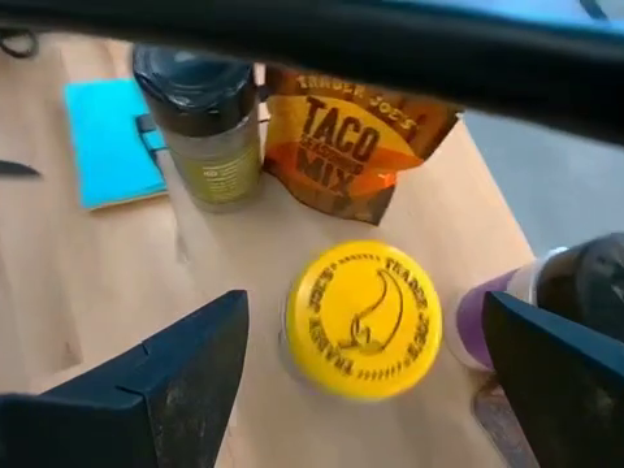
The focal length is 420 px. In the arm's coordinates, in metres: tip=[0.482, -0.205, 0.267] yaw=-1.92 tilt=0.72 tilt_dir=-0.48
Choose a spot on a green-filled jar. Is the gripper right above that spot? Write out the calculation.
Green-filled jar: at (202, 117)
Spot straight below the gripper: (301, 366)
Gap right in the image ~ -0.054 m
Gap up in the image ~ 0.072 m
Image right, in the arm's axes = (cos(yaw), sin(yaw)) = (cos(-1.92), sin(-1.92)) = (-0.342, -0.940)
Image up, in the arm's axes = (-sin(yaw), cos(yaw)) = (0.940, -0.342)
Move = gap right * image right + gap up * image up = -0.054 * (-0.342, -0.940) + 0.072 * (0.940, -0.342) = (0.086, 0.026) m
New position = tip + move = (0.482, -0.205) + (0.086, 0.026) = (0.568, -0.179) m
Distance to move = sqrt(0.086**2 + 0.026**2) = 0.090 m
Lined up (within 0.02 m)? 0.090 >= 0.02, so no
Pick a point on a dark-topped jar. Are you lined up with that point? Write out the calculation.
Dark-topped jar: at (612, 293)
Spot straight below the gripper: (301, 366)
Gap right in the image ~ 0.084 m
Gap up in the image ~ 0.008 m
Image right, in the arm's axes = (cos(yaw), sin(yaw)) = (cos(-1.92), sin(-1.92)) = (-0.342, -0.940)
Image up, in the arm's axes = (-sin(yaw), cos(yaw)) = (0.940, -0.342)
Move = gap right * image right + gap up * image up = 0.084 * (-0.342, -0.940) + 0.008 * (0.940, -0.342) = (-0.021, -0.082) m
New position = tip + move = (0.482, -0.205) + (-0.021, -0.082) = (0.461, -0.287) m
Distance to move = sqrt((-0.021)**2 + (-0.082)**2) = 0.085 m
Lined up (within 0.02 m)? 0.085 >= 0.02, so no
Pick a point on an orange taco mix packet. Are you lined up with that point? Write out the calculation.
Orange taco mix packet: at (351, 137)
Spot straight below the gripper: (301, 366)
Gap right in the image ~ 0.004 m
Gap up in the image ~ 0.078 m
Image right, in the arm's axes = (cos(yaw), sin(yaw)) = (cos(-1.92), sin(-1.92)) = (-0.342, -0.940)
Image up, in the arm's axes = (-sin(yaw), cos(yaw)) = (0.940, -0.342)
Move = gap right * image right + gap up * image up = 0.004 * (-0.342, -0.940) + 0.078 * (0.940, -0.342) = (0.072, -0.030) m
New position = tip + move = (0.482, -0.205) + (0.072, -0.030) = (0.554, -0.235) m
Distance to move = sqrt(0.072**2 + (-0.030)**2) = 0.078 m
Lined up (within 0.02 m)? 0.078 >= 0.02, so no
